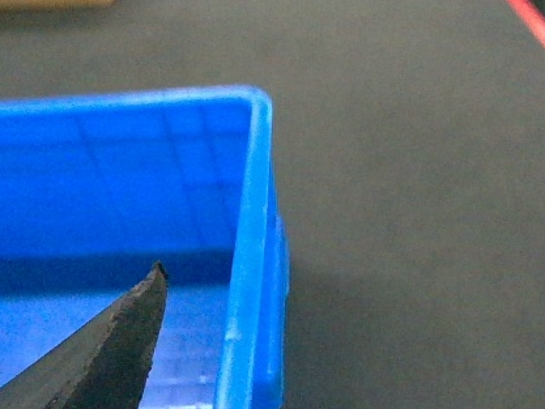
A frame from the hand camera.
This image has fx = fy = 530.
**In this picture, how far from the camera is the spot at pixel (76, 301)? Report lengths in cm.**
45.2 centimeters, roughly.

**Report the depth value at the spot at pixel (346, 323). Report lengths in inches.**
It's 16.7 inches away.

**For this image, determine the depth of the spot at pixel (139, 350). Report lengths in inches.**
The depth is 3.7 inches.

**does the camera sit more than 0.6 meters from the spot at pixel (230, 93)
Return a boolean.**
false

